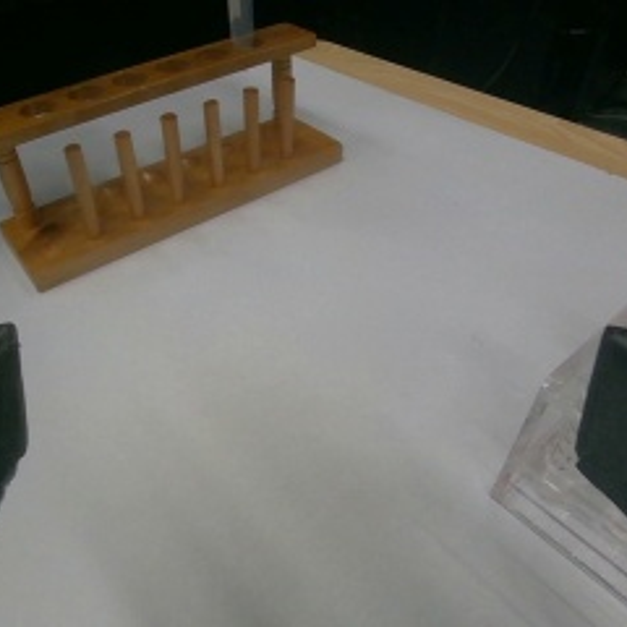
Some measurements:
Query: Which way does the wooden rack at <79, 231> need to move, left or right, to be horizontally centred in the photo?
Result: right
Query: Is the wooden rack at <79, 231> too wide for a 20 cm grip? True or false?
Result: false
